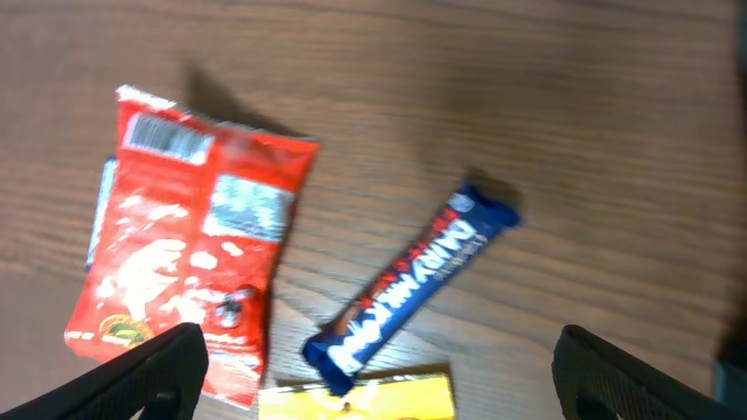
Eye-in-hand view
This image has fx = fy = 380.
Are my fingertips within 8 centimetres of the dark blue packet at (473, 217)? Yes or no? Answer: no
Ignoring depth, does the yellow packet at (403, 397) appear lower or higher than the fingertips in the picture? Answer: lower
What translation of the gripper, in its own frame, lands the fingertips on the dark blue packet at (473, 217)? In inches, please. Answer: right: 2.1, then down: 0.8, then forward: 4.4
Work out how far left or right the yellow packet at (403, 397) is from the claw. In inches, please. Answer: right: 0.6
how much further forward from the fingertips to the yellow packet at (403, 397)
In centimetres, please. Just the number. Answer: 8.1
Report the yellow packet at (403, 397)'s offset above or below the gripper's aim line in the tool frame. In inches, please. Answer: down: 4.9
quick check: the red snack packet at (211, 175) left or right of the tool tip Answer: left
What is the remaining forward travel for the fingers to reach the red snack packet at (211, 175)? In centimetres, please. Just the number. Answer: 12.6
